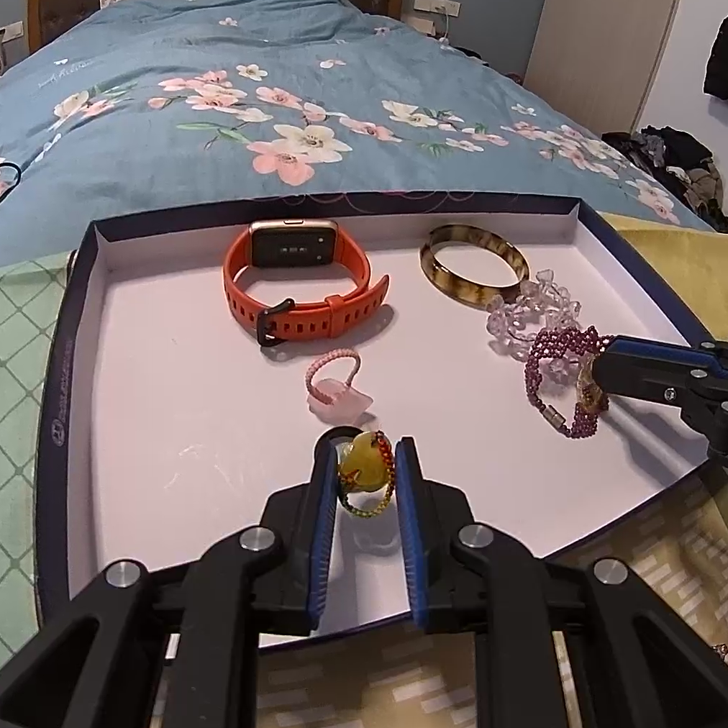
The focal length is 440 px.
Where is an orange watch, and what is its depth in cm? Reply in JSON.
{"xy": [270, 244], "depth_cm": 20.3}
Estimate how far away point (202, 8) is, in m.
1.253
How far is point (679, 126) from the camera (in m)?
1.327
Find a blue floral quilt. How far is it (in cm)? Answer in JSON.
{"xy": [201, 107], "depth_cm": 47.0}
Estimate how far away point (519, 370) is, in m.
0.191
